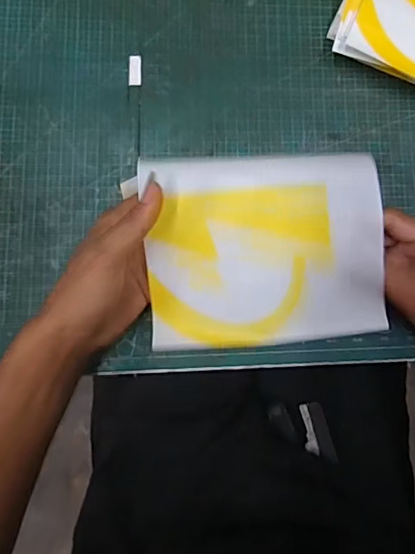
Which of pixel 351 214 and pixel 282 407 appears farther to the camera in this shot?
pixel 282 407

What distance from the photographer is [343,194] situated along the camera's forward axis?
0.326 metres

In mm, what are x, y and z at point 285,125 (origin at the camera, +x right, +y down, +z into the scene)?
(70, -137, 400)

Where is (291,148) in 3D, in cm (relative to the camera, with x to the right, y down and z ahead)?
(7.6, -11.6, 40.0)

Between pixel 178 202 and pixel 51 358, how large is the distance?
0.446 ft

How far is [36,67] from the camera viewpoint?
1.316 ft

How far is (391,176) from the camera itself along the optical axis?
1.310ft

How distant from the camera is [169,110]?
1.318ft

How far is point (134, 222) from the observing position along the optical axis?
0.300 m

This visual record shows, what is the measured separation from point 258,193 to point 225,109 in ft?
0.372

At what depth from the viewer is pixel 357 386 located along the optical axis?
51.4 centimetres

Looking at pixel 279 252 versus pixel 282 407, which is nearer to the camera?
pixel 279 252

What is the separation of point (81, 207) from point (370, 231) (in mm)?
241

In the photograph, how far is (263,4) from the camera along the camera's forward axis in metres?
0.397

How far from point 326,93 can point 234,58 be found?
9.1cm

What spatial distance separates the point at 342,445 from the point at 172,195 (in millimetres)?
323

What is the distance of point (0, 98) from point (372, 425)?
0.482 m

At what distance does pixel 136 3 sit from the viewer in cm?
39.9

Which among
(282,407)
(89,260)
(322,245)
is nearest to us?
(89,260)

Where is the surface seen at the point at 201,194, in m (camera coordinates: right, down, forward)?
(-0.004, -0.061, 0.334)

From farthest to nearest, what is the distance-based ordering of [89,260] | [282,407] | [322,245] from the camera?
[282,407] → [322,245] → [89,260]

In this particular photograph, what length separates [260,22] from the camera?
0.398 m

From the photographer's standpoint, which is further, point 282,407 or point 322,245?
point 282,407
